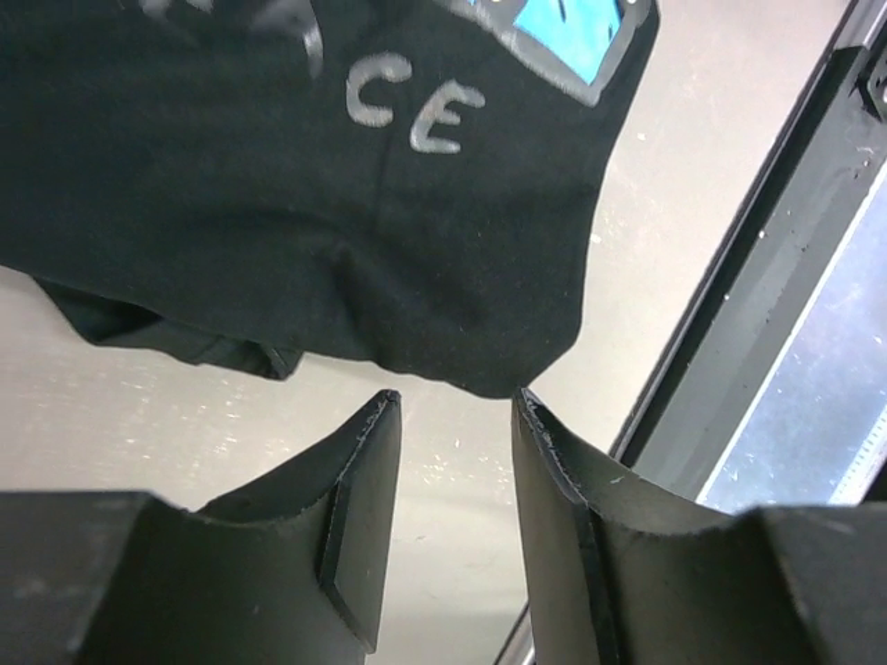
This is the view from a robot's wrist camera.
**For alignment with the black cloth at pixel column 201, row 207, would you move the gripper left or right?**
Left

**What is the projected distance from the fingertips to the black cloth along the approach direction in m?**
0.050 m

